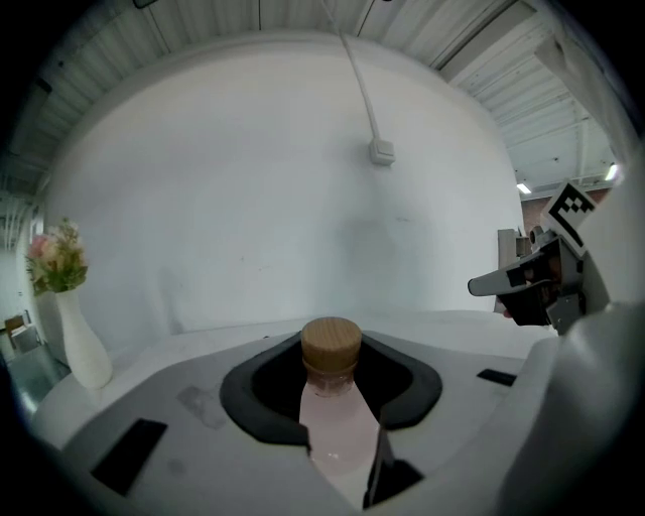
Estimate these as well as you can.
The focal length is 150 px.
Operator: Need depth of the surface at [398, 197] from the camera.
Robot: It's about 20.7in away.
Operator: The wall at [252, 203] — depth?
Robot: 16.9in.
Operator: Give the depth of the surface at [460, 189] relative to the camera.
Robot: The depth is 23.7in.
